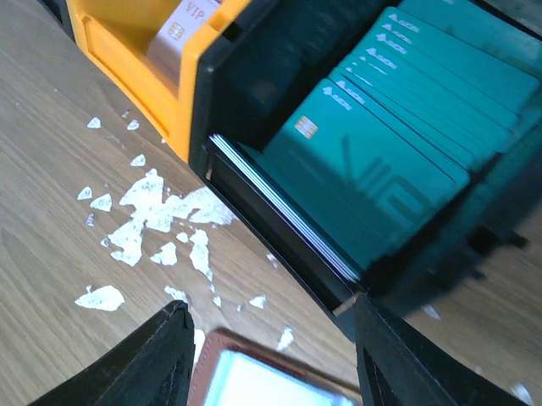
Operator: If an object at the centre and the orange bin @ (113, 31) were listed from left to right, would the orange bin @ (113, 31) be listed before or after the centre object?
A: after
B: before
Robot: B
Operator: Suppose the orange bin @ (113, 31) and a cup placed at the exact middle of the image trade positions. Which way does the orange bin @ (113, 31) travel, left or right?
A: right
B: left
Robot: A
